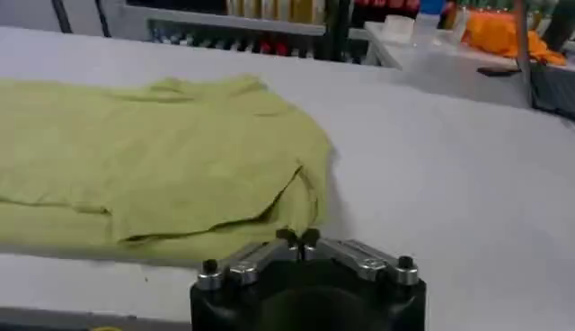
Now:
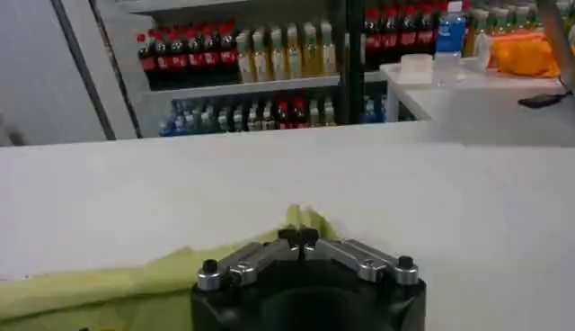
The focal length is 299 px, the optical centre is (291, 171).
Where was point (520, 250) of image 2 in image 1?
[451, 161]
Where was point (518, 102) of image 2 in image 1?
[478, 69]
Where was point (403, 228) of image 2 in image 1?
[365, 137]
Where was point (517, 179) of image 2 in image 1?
[461, 120]
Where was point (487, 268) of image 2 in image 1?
[424, 168]
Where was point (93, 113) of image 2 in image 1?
[54, 22]
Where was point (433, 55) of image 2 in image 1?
[414, 19]
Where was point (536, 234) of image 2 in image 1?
[465, 154]
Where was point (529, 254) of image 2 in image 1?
[457, 165]
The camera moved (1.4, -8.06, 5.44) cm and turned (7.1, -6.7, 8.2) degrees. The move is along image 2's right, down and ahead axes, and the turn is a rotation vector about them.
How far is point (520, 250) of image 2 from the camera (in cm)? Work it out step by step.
Same point in image 1: (451, 161)
Lens distortion: small
Without the rotation = (451, 161) rotated by (-7.1, 6.7, -8.2) degrees = (498, 172)
Disparity in y = 172 - 250 = -78 px
Pixels from centre = 172 - 171 = 1 px
Depth = (focal length * move down - pixels from centre * move ahead) / disparity = (299 * (-8.06) - 1 * 5.44) / (-78) = (-2409.94 - 5.44) / (-78) = -2415.38 / (-78) = 31.0 cm
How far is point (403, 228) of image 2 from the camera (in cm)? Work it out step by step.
Same point in image 1: (365, 137)
Lens distortion: small
Without the rotation = (365, 137) rotated by (-7.1, 6.7, -8.2) degrees = (399, 161)
Disparity in y = 161 - 228 = -67 px
Pixels from centre = 161 - 171 = -10 px
Depth = (focal length * move down - pixels from centre * move ahead) / disparity = (299 * (-8.06) - (-10) * 5.44) / (-67) = (-2409.94 - (-54.4)) / (-67) = -2355.54 / (-67) = 35.2 cm
